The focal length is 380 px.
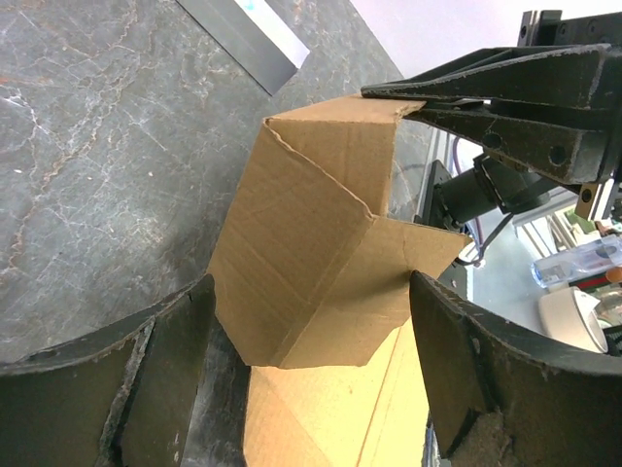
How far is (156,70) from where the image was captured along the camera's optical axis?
0.839ft

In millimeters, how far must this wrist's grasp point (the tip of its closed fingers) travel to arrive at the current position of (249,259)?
29

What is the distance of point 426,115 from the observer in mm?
196

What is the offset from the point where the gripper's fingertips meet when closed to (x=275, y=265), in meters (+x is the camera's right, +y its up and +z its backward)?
(-0.014, 0.007, 0.000)

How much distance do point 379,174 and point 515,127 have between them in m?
0.083

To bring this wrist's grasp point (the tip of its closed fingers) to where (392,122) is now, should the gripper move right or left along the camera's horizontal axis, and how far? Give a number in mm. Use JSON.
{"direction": "right", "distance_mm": 27}

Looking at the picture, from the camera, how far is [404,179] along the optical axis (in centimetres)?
49.3

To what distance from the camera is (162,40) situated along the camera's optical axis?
0.272 metres

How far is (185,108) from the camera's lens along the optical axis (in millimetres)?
261

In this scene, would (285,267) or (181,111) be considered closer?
(285,267)

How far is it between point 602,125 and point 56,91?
0.830ft

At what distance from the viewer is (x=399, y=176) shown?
0.486 meters

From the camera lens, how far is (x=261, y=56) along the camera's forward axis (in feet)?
1.052

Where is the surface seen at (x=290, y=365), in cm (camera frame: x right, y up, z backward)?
(-1.2, -5.8, -16.8)

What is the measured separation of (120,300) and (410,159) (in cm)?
44.6

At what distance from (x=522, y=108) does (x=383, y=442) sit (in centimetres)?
22.6

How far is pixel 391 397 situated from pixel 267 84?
0.280 m

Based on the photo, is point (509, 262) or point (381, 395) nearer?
point (381, 395)

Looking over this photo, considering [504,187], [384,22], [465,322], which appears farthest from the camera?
[384,22]

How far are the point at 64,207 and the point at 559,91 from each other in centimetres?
22.0

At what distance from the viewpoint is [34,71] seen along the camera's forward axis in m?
0.194

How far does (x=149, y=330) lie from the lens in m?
0.091

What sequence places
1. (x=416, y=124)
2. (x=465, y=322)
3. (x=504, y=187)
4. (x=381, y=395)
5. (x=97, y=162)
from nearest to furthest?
(x=465, y=322) < (x=97, y=162) < (x=381, y=395) < (x=504, y=187) < (x=416, y=124)

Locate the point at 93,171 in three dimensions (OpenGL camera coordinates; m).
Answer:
(-0.115, 0.032, -0.195)

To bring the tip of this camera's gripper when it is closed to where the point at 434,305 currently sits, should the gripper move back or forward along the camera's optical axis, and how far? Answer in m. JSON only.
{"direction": "back", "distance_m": 0.032}

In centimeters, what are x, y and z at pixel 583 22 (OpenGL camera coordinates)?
(11.0, 8.7, -15.6)

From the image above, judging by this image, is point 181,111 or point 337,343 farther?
point 181,111
